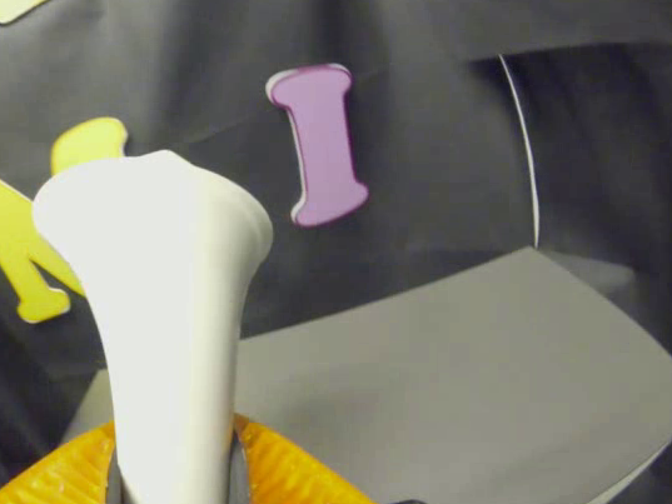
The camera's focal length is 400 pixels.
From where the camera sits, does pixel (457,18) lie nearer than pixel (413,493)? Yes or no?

no

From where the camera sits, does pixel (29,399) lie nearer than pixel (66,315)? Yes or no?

yes

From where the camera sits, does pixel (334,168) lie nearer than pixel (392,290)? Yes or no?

yes

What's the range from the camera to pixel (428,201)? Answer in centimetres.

72.4cm

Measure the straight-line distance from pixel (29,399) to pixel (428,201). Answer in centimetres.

68.9cm

